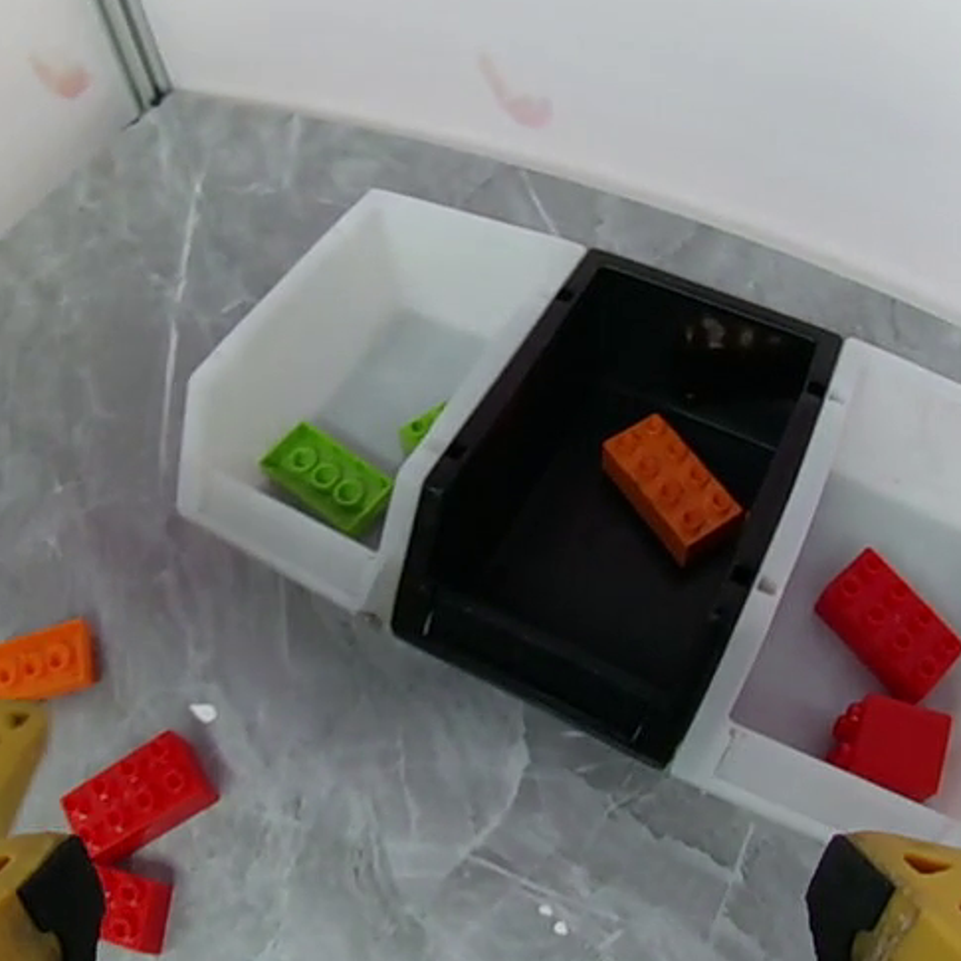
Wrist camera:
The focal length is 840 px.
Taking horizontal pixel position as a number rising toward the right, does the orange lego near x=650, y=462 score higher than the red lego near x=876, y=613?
no

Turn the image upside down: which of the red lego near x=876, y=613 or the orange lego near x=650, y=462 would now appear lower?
the orange lego

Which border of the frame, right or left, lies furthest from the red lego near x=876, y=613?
left

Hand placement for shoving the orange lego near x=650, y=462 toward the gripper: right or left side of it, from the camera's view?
right

